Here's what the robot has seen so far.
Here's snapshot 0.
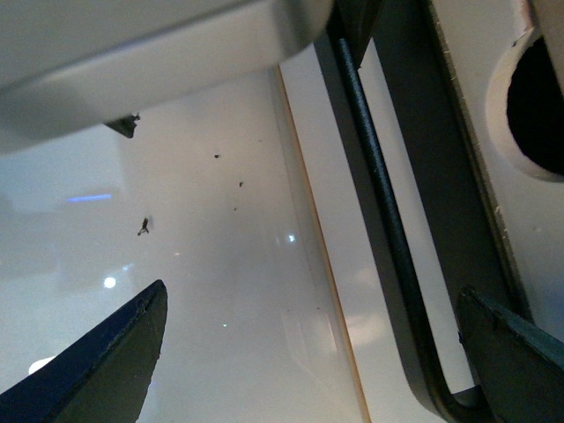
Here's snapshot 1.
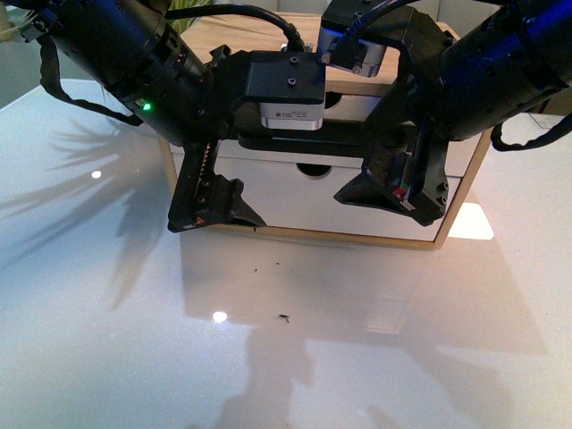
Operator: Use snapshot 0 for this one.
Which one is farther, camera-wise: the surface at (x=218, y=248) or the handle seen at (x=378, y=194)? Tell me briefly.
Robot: The surface at (x=218, y=248), by depth.
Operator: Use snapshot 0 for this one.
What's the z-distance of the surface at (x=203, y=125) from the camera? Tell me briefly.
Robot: The surface at (x=203, y=125) sits about 273 mm away.
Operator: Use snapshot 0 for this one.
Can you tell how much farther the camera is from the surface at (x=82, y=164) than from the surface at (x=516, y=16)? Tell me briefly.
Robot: About 157 mm.
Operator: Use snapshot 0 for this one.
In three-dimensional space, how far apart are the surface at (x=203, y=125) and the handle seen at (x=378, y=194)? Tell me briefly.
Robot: Close to 203 mm.
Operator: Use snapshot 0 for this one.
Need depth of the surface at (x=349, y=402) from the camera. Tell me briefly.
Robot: Its depth is about 275 mm.
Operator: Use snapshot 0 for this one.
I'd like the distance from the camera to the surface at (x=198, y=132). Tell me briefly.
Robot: Looks like 272 mm.
